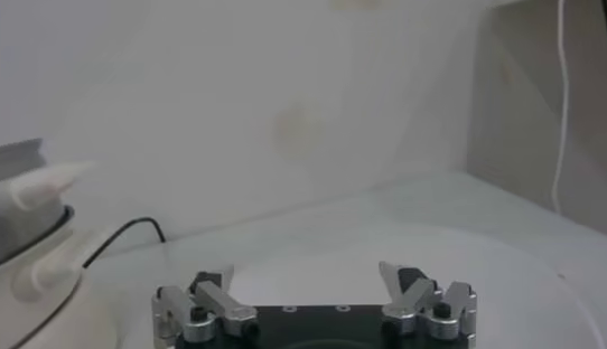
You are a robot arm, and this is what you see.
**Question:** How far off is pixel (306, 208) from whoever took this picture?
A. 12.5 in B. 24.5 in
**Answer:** B

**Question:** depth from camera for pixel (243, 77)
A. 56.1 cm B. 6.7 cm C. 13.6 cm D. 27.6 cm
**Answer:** A

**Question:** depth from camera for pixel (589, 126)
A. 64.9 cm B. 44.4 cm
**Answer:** A

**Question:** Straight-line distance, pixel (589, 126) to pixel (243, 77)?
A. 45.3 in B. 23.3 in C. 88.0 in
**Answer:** B

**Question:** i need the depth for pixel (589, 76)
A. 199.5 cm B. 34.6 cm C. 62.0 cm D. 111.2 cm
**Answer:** C

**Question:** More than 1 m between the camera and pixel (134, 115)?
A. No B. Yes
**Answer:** A

